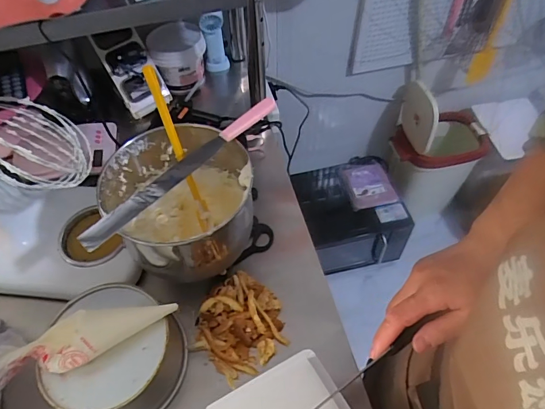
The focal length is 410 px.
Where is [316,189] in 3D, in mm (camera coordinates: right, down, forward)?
(151, -51, 1451)

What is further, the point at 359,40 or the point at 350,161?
the point at 350,161

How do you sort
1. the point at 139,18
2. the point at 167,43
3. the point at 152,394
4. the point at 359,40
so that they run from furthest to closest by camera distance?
1. the point at 359,40
2. the point at 167,43
3. the point at 139,18
4. the point at 152,394

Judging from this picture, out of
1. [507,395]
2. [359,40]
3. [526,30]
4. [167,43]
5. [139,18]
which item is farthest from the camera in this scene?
[526,30]

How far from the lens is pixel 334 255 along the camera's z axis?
1.42 meters

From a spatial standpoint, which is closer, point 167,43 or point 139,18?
point 139,18

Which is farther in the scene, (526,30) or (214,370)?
(526,30)

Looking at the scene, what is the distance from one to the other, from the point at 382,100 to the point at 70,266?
1043 millimetres

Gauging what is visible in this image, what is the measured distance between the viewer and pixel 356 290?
4.726ft

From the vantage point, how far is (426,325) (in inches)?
15.30

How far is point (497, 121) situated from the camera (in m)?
1.51

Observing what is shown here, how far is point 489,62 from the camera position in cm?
125.3

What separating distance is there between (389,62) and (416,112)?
0.19 metres

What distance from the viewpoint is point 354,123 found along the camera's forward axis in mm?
1417

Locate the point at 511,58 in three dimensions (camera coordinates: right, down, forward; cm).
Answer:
(73.3, -45.1, 131.9)

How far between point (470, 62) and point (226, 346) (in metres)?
1.09

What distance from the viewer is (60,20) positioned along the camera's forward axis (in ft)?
2.12

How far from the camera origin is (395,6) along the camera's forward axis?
1090 millimetres

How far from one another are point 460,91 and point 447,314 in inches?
47.69

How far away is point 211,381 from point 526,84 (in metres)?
1.41

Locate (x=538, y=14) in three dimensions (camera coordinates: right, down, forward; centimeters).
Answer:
(76.7, -54.9, 124.3)

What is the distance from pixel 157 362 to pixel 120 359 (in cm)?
5.4

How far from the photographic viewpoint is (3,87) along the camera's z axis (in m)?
0.81
